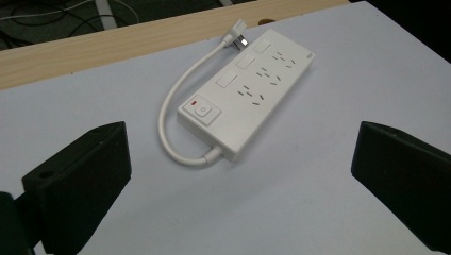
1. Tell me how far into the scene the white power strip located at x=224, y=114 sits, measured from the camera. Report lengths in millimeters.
264 mm
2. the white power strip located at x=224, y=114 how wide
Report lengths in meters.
0.084 m
